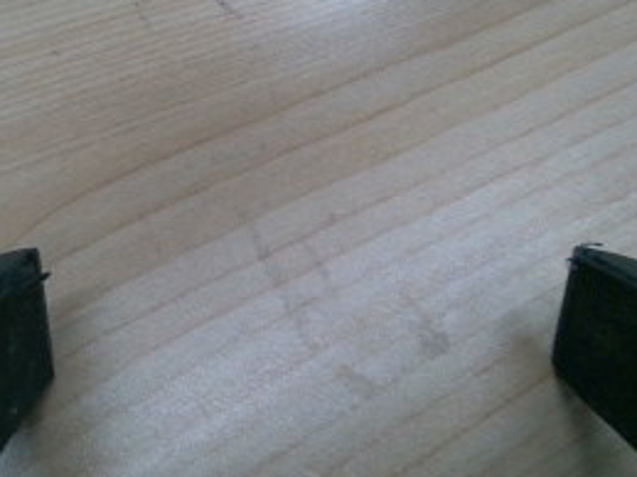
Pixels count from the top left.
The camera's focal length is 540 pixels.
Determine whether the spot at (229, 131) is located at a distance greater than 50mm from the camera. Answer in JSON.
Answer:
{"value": true}
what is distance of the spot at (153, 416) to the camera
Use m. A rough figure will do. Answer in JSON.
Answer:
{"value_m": 0.09}
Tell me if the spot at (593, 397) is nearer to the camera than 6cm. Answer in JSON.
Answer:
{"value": false}
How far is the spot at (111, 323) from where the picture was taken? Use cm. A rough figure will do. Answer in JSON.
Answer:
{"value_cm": 10}
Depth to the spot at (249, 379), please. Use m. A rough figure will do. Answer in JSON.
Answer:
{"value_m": 0.09}
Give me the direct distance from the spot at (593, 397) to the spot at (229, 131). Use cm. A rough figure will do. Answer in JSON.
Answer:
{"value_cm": 8}
